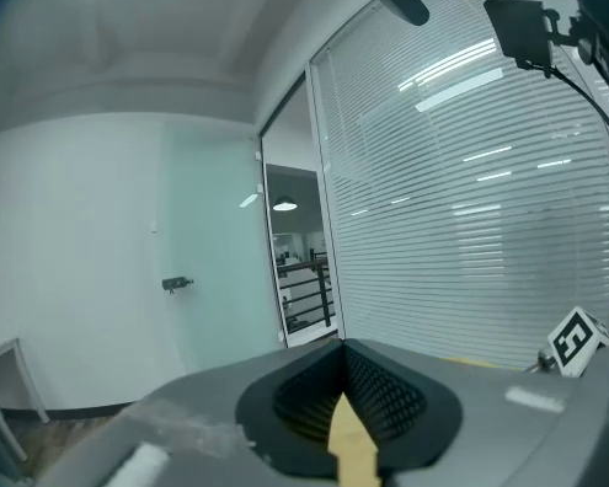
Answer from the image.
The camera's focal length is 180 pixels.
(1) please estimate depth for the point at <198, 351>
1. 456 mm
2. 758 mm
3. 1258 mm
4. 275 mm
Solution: 3
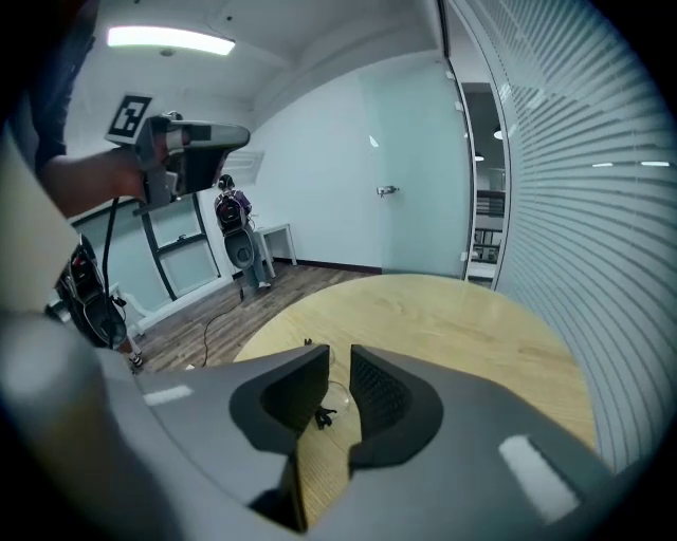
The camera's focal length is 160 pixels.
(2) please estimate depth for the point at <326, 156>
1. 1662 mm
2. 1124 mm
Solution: 1
